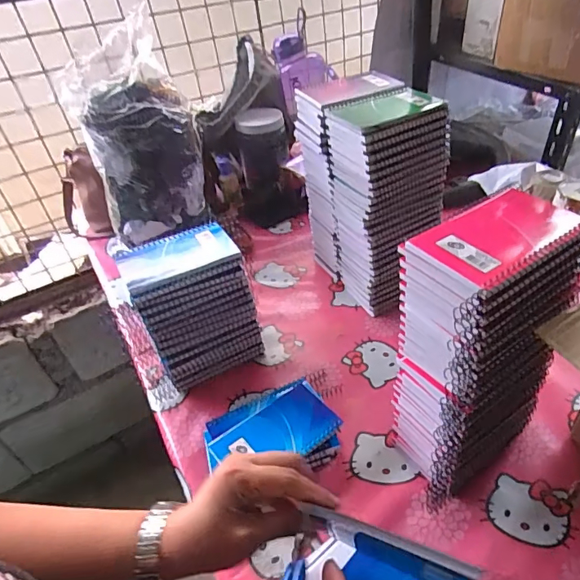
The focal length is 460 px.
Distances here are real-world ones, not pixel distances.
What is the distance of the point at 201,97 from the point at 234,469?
0.93m

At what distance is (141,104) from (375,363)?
0.52 m

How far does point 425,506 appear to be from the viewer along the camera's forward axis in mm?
465

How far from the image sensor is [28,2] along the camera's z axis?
0.85m

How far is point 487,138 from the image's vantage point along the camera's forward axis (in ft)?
3.34

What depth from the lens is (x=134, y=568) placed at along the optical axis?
13.21 inches

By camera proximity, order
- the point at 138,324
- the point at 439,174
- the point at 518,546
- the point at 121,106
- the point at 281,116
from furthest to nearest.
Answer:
the point at 281,116 > the point at 121,106 > the point at 439,174 > the point at 138,324 > the point at 518,546

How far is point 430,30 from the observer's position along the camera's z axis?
3.579 ft

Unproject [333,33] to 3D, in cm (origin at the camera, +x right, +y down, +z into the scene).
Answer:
(11.1, -60.9, 114.4)

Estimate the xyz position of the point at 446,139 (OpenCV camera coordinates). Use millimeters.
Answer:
(203, -191, 586)

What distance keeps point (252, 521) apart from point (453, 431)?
19.9 centimetres

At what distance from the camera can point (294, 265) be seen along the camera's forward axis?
32.41 inches

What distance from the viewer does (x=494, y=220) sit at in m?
0.36

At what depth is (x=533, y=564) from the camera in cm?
40.9

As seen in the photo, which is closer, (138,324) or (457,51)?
(138,324)

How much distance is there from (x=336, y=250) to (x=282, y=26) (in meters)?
0.62

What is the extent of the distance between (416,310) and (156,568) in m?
0.28

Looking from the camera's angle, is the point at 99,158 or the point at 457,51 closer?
the point at 99,158

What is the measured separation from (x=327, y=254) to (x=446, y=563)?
555 millimetres

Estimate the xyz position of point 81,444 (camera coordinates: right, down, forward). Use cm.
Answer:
(-53.6, 40.9, 126.7)

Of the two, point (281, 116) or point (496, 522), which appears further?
point (281, 116)

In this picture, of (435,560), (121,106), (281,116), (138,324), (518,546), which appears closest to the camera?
(435,560)

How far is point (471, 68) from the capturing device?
1053mm
